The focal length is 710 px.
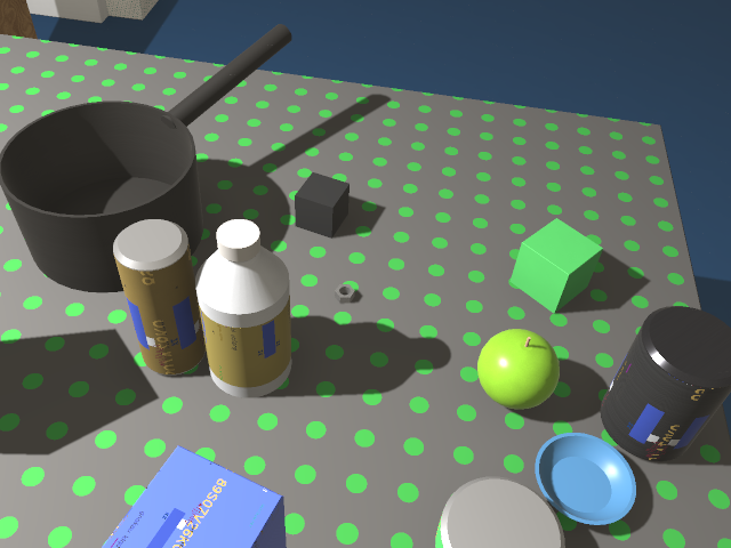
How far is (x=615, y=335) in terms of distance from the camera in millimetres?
655

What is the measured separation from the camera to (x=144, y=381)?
1.939ft

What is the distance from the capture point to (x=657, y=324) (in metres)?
0.520

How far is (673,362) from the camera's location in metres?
0.497

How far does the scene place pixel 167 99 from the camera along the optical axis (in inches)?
34.34

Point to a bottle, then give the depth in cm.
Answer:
[244, 313], 51.0 cm

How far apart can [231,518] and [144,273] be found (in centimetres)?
22.0

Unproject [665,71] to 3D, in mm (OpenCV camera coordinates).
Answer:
(1026, -694, 2446)

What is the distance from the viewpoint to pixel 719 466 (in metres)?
0.568

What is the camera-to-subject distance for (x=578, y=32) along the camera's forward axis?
260.2 centimetres

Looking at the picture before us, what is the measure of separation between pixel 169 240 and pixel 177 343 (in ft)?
0.305

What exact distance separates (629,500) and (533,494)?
0.262 feet

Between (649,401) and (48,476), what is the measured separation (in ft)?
1.463

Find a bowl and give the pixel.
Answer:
(585, 478)

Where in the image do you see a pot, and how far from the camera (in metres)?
(112,174), 0.755 metres

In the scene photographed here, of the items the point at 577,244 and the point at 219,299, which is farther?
the point at 577,244

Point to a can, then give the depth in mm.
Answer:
(161, 295), 522 mm

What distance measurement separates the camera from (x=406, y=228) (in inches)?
29.04

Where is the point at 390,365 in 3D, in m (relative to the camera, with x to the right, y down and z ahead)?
(0.021, 0.079, 0.617)

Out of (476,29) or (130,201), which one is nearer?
(130,201)

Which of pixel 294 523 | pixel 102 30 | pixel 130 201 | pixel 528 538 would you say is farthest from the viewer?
pixel 102 30
